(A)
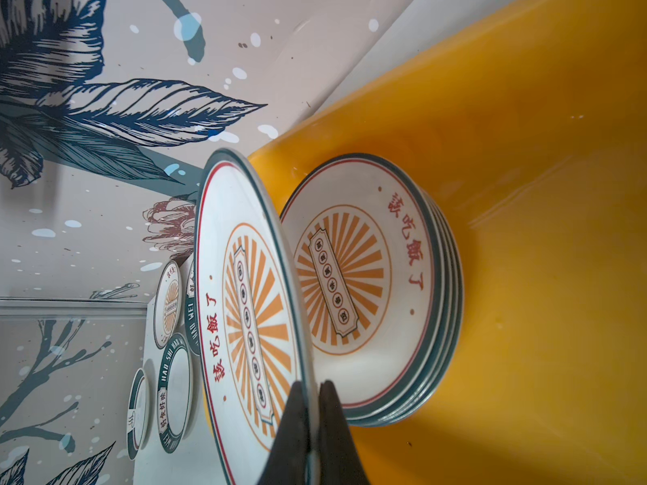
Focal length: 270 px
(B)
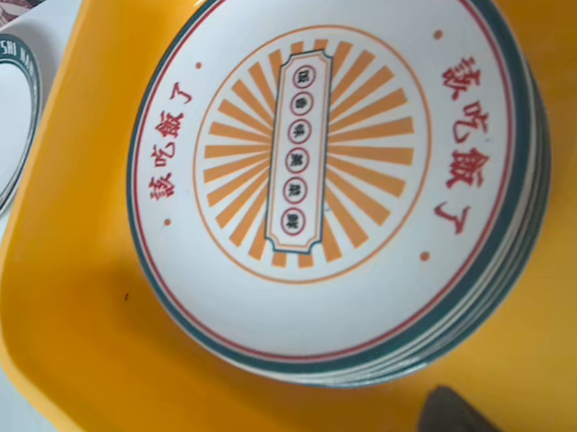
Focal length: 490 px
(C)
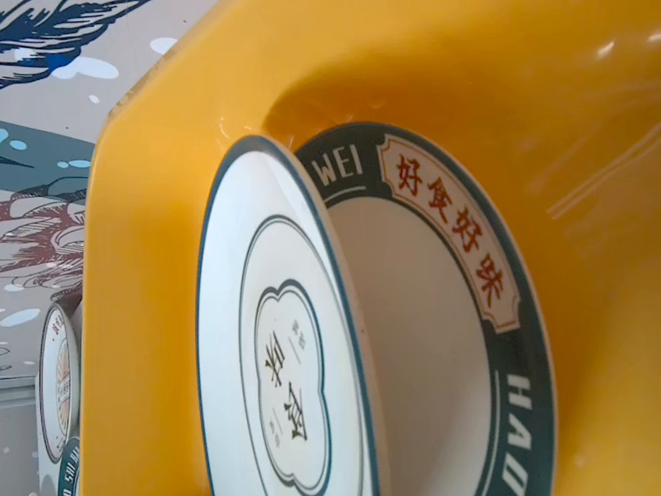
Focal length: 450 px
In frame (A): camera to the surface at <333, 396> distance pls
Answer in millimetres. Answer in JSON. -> {"value_mm": 85}
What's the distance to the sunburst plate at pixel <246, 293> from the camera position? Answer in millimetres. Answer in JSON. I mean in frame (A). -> {"value_mm": 160}
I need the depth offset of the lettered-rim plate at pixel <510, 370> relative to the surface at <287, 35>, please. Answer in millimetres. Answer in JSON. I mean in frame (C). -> {"value_mm": -29}
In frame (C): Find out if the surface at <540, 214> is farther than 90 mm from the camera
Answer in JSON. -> {"value": true}
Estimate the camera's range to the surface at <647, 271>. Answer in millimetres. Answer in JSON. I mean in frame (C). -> {"value_mm": 107}
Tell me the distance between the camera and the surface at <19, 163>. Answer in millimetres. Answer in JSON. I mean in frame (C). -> {"value_mm": 397}
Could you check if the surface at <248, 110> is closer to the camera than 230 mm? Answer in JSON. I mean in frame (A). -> {"value": false}
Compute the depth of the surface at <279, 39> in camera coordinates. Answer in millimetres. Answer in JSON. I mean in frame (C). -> {"value_mm": 151}
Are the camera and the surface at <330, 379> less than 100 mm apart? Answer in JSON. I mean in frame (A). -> {"value": false}
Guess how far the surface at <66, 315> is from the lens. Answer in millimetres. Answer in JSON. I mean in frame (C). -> {"value_mm": 570}
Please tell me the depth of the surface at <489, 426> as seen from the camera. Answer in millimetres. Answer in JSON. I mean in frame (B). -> {"value_mm": 97}
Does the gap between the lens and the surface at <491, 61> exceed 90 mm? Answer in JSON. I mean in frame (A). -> {"value": true}
